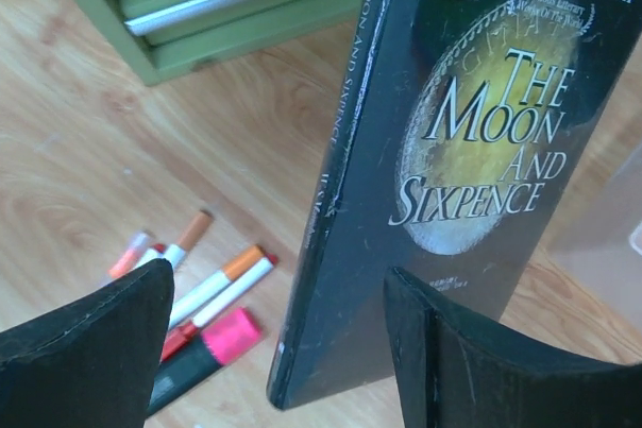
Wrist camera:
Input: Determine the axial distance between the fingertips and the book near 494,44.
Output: 6.1 cm
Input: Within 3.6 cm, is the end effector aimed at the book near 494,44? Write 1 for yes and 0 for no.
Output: 0
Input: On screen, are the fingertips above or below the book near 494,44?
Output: below
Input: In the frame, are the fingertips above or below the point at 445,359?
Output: above
